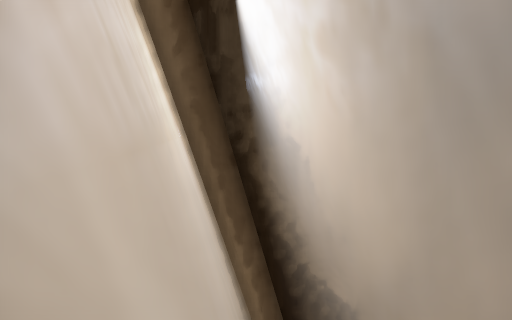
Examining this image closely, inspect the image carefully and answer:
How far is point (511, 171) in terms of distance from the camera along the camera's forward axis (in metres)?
0.149

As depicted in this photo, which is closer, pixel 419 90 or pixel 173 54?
pixel 419 90

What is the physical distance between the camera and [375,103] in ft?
0.771

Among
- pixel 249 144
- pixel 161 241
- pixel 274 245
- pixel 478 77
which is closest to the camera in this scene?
pixel 161 241

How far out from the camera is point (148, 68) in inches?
11.62

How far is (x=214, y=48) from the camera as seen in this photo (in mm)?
853

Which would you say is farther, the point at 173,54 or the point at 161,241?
the point at 173,54

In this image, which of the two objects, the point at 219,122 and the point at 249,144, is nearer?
the point at 249,144

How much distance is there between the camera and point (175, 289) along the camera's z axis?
8.1 centimetres

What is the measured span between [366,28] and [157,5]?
3.062ft

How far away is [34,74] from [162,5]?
3.576 feet

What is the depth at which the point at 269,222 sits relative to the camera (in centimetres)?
95.5

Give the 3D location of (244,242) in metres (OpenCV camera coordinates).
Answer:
(-0.041, 0.293, 1.429)

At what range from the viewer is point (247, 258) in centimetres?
146.4

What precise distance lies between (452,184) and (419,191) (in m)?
0.033

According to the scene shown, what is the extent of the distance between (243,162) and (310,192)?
61.3 cm

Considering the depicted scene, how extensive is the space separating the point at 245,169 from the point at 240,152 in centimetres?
5.2

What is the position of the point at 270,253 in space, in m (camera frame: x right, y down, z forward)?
(0.043, 0.279, 1.200)

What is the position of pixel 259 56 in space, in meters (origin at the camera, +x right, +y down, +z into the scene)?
(0.004, -0.123, 0.479)

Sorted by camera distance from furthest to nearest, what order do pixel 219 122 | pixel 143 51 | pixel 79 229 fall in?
pixel 219 122
pixel 143 51
pixel 79 229

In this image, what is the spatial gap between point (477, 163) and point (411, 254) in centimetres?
10.9

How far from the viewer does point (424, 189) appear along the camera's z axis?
21.4 cm

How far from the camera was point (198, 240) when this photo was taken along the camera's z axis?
193 mm
